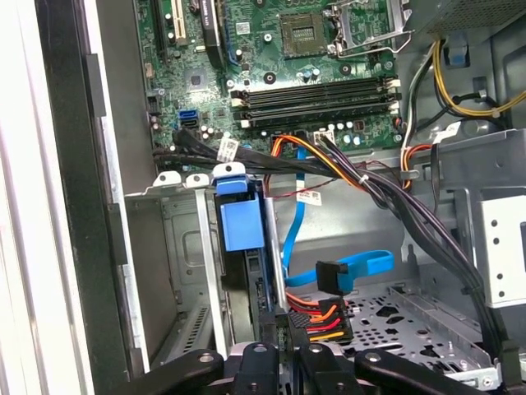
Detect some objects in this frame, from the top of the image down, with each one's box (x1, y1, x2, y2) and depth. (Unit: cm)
green motherboard: [136, 0, 400, 152]; 31.9 cm
black RAM slot: [150, 0, 168, 63]; 30.3 cm
yellow cable: [433, 44, 526, 117]; 27.2 cm
black RAM slot: [247, 89, 386, 109]; 31.4 cm
black RAM slot: [234, 102, 391, 128]; 29.5 cm
black cable bundle: [154, 128, 334, 177]; 26.6 cm
yellow cable: [280, 135, 363, 190]; 27.1 cm
black cable bundle: [322, 137, 508, 358]; 22.6 cm
yellow cable: [264, 138, 283, 195]; 28.1 cm
yellow cable: [401, 144, 431, 189]; 30.6 cm

